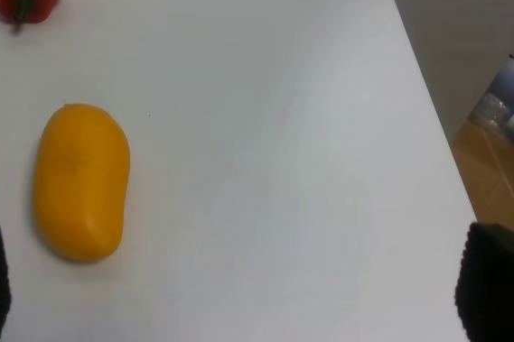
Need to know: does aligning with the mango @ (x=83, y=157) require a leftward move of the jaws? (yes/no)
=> yes
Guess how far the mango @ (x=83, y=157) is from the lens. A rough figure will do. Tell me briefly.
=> The range from the camera to the mango @ (x=83, y=157) is 37 cm.
